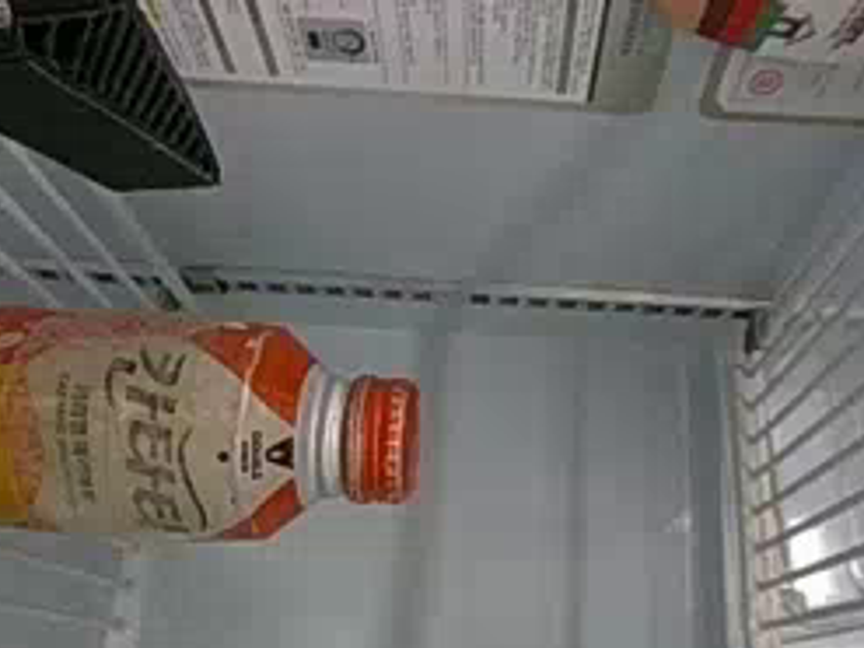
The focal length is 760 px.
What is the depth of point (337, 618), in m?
0.36
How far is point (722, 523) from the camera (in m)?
0.38
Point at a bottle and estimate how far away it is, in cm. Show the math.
Position in the image: (127, 425)
Edge pixels: (169, 533), (179, 320)
Apparent span = sqrt((179 - 169)^2 + (533 - 320)^2) = 213 px
Real span ≈ 5.9 cm
Distance = focal length * real span / apparent span = 760 * 5.9 / 213 = 21.1 cm
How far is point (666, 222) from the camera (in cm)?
30.7
